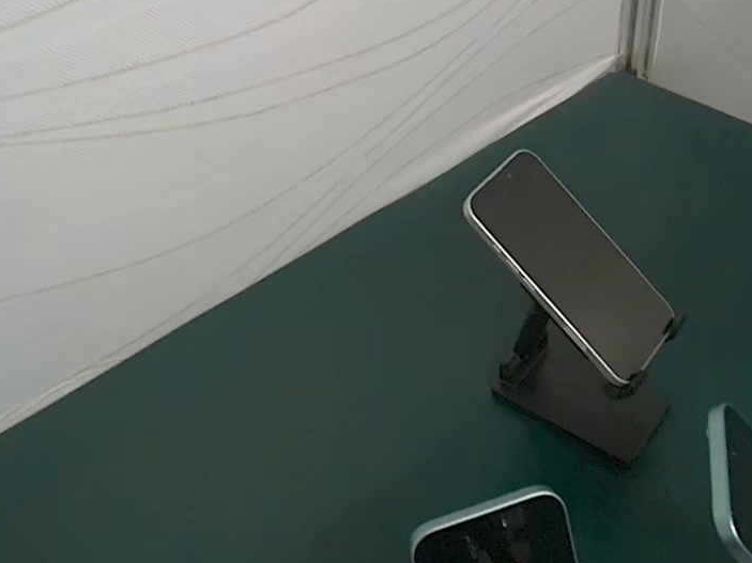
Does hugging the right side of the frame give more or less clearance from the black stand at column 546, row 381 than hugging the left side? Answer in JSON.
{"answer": "less"}
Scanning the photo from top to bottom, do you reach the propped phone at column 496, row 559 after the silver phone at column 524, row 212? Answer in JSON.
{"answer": "yes"}
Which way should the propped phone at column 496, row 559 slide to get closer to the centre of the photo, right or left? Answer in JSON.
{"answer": "left"}
